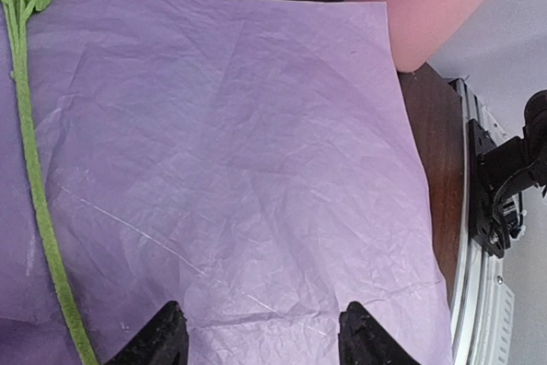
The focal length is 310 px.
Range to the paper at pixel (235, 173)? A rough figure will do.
18 cm

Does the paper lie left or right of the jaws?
left

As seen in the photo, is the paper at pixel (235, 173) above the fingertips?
yes

